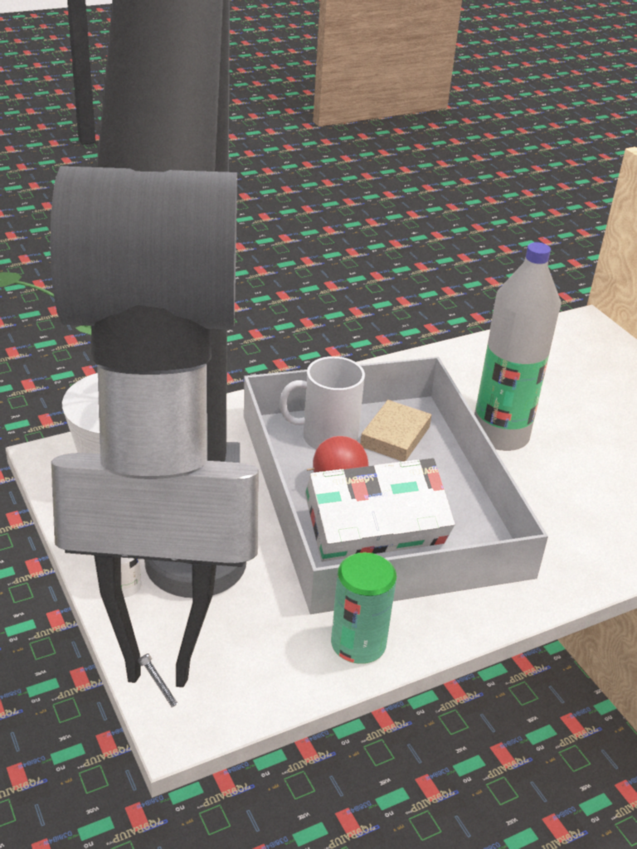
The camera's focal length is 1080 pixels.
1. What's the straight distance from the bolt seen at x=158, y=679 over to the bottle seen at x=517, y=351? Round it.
approx. 0.9 m
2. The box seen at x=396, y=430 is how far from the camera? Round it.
approx. 1.6 m
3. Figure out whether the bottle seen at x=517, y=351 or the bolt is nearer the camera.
the bolt
